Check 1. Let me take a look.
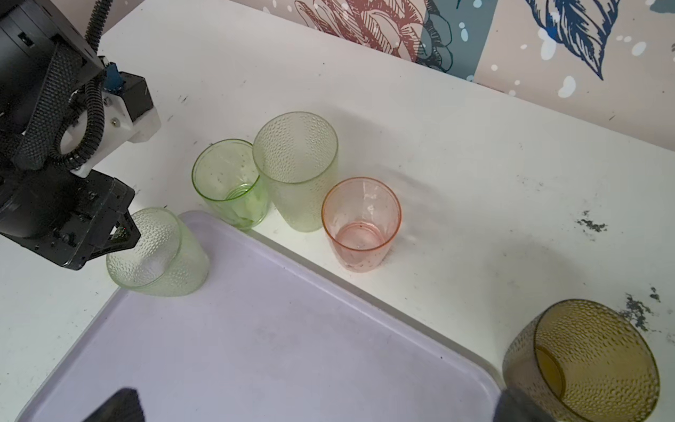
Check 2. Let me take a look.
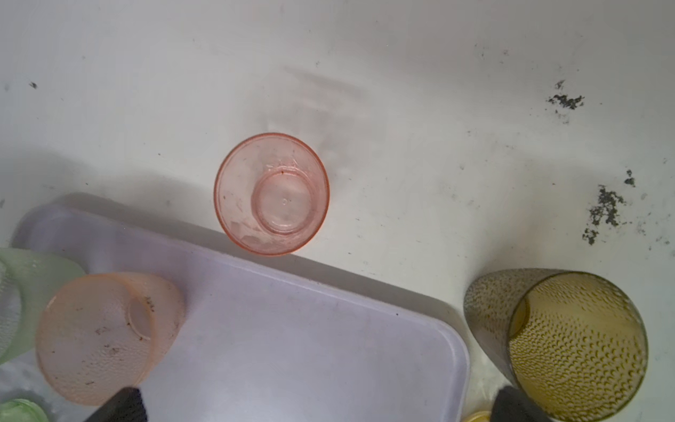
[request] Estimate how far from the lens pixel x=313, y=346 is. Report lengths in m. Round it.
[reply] roughly 0.29 meters
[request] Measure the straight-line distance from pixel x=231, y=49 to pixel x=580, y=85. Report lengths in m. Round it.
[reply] roughly 0.30 meters
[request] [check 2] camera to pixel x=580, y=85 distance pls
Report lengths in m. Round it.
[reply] roughly 0.31 meters
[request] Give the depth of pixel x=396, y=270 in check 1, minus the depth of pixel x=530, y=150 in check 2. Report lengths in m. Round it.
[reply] 0.08 meters
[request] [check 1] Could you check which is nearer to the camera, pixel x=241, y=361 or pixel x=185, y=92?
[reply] pixel x=241, y=361
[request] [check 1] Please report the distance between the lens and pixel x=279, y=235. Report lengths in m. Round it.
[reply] roughly 0.41 meters
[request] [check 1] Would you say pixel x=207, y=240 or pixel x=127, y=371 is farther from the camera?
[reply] pixel x=207, y=240
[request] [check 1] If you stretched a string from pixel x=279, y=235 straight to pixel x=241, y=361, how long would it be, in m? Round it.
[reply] roughly 0.13 meters
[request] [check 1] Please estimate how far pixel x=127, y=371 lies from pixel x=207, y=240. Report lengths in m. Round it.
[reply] roughly 0.14 meters
